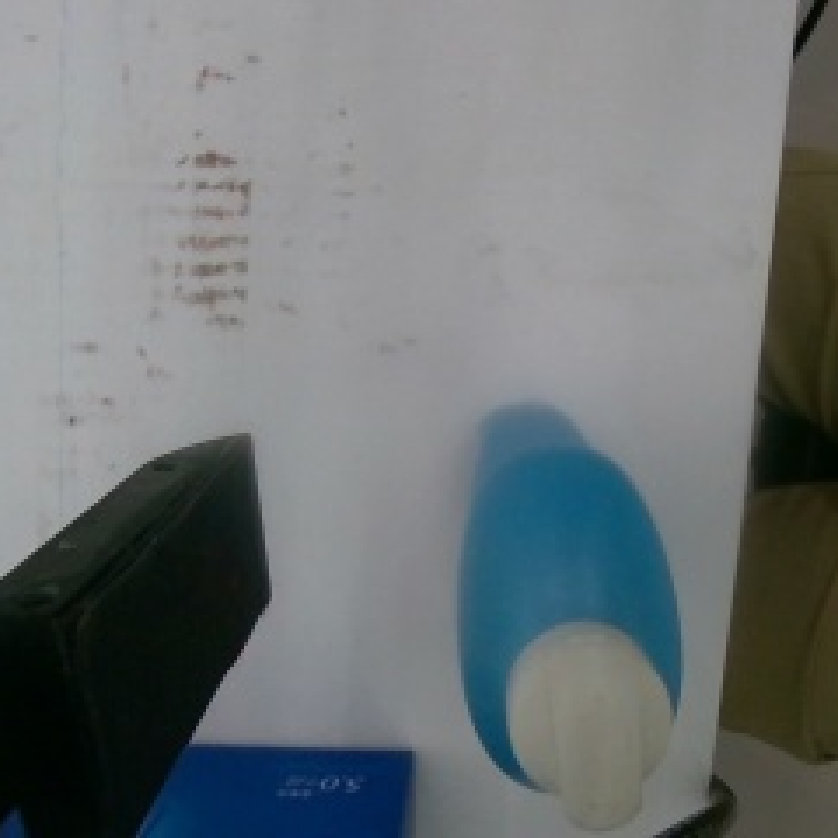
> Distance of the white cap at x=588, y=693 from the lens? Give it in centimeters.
14.1 cm
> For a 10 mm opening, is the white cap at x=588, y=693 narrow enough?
no
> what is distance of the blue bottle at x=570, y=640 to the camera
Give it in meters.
0.149 m
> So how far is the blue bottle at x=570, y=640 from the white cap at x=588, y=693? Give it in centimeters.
1.1 cm
